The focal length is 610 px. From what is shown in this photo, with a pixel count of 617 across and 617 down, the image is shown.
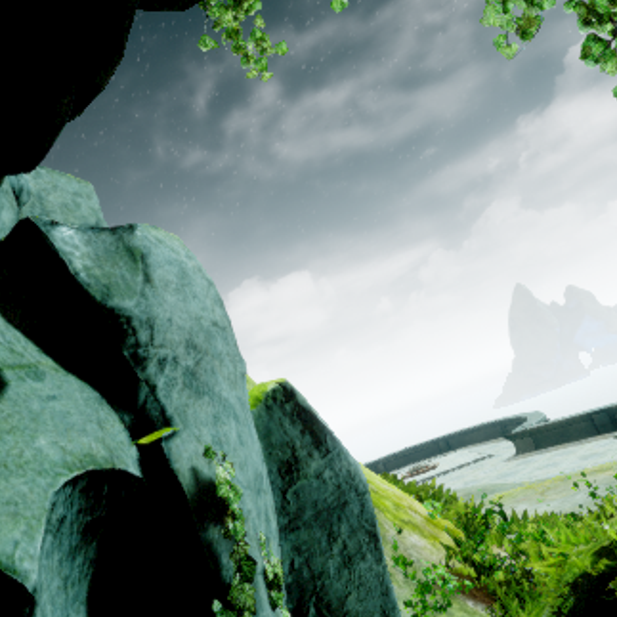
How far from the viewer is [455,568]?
7401mm

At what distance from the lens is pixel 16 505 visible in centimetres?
299

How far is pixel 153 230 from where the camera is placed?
212 inches

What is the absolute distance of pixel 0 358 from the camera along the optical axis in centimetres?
370

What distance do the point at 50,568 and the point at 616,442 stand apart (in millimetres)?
21167

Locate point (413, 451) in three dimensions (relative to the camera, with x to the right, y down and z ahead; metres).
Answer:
(5.71, 8.08, 35.62)

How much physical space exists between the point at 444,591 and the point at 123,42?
20.9 ft

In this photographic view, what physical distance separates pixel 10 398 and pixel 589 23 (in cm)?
467

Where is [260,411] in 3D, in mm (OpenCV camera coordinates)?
(-495, 992, 5912)

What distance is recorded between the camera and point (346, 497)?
5.84 metres

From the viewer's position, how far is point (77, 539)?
11.5 feet

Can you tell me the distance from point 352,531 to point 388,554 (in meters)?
1.89

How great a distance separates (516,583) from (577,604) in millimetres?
1640

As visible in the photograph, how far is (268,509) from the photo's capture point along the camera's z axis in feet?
16.5

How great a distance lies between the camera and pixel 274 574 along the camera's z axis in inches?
175

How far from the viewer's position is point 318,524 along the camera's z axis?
5574mm

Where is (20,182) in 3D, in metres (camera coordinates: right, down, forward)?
(-2.51, -1.09, 5.03)
